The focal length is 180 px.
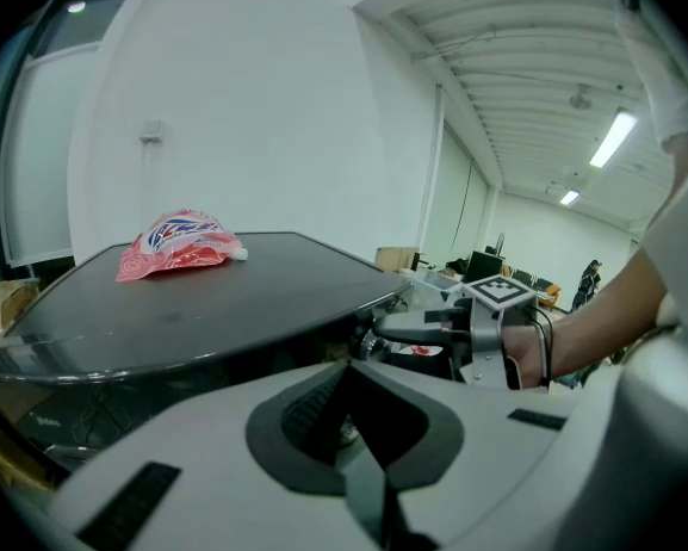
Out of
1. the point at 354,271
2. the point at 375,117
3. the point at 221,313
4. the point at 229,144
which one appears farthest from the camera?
the point at 375,117

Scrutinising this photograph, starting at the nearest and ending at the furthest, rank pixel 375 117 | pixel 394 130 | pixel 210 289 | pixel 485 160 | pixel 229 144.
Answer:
1. pixel 210 289
2. pixel 229 144
3. pixel 375 117
4. pixel 394 130
5. pixel 485 160

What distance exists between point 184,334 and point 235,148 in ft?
2.664

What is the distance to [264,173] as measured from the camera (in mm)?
701

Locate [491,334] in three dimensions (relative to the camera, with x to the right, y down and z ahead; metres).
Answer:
(0.133, 0.054, 0.132)

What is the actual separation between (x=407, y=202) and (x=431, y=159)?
55.0 cm

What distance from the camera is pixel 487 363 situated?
0.124m

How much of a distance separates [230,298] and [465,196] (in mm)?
3459

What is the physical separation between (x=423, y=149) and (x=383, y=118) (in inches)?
22.65

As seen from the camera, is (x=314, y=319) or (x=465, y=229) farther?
(x=465, y=229)

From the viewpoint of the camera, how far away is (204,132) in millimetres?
486

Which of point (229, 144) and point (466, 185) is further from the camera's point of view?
point (466, 185)

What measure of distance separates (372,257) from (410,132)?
104.9 centimetres

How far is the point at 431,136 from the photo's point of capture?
1313 millimetres

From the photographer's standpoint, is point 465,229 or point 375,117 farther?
point 465,229

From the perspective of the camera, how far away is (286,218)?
2.778ft

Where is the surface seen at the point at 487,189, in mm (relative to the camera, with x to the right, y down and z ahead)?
(3323, -2002, 3283)

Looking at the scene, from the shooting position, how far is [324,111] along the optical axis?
731 mm

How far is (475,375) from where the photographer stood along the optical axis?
122mm

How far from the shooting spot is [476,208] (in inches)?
120.63

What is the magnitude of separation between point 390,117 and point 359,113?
0.297m

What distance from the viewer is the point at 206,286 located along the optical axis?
189 millimetres

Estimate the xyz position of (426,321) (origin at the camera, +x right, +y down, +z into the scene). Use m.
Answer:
(0.086, 0.048, 0.175)
